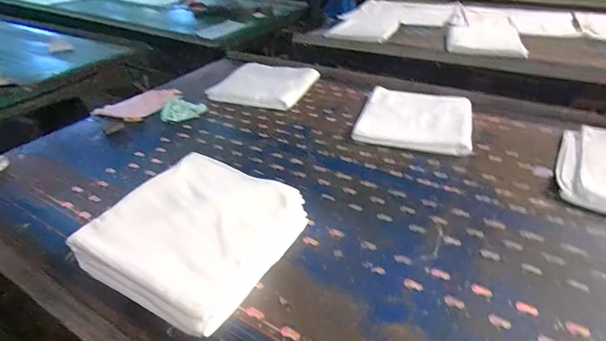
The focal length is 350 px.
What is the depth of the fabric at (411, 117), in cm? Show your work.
Edges: (360, 114), (472, 128)
Physical size ≈ 38.0 cm
Apparent size = √((472 − 360)² + (128 − 114)²) = 113 px
Distance = focal length × physical size / apparent size = 350 × 38.0 / 113 = 117.7 cm
